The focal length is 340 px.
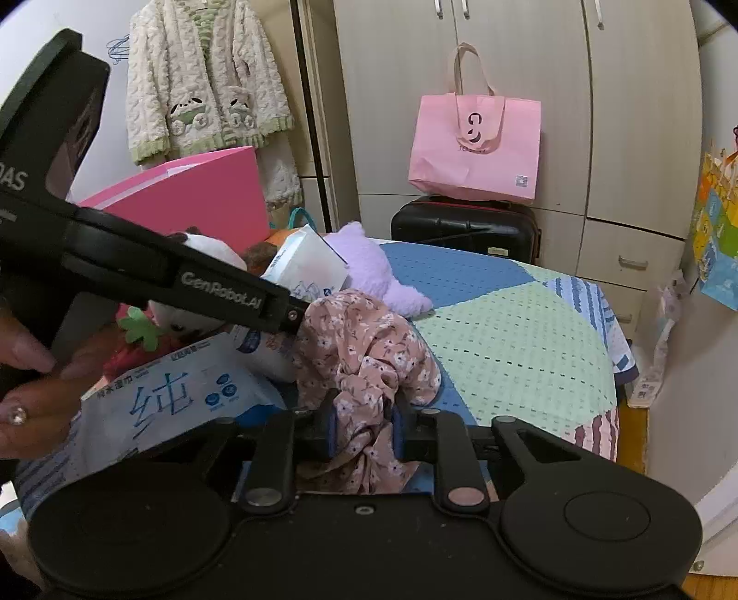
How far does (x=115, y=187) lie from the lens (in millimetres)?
354

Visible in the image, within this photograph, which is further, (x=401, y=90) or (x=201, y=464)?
(x=401, y=90)

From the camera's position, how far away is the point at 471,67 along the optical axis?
0.683m

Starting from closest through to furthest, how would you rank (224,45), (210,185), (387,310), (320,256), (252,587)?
(252,587) < (387,310) < (320,256) < (210,185) < (224,45)

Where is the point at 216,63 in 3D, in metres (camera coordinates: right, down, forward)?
(-0.471, -0.819, 0.796)

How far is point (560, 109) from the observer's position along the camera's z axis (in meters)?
0.645

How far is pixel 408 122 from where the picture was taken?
853mm

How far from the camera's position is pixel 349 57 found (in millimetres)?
795

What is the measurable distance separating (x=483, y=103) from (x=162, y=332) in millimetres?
834

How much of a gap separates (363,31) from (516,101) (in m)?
0.488

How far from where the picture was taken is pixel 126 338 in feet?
0.600

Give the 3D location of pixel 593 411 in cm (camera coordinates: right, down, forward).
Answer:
(12.3, 4.9, 15.0)

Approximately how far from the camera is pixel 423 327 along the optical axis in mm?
221

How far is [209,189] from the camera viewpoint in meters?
0.293

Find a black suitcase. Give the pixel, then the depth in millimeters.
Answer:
(466, 228), 742 millimeters

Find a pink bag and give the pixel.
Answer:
(475,147)

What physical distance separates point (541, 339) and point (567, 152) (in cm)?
79.2

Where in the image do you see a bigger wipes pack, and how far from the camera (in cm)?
[185, 402], 15.9 cm

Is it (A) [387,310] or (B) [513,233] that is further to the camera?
(B) [513,233]

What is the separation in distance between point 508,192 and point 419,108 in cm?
36.3
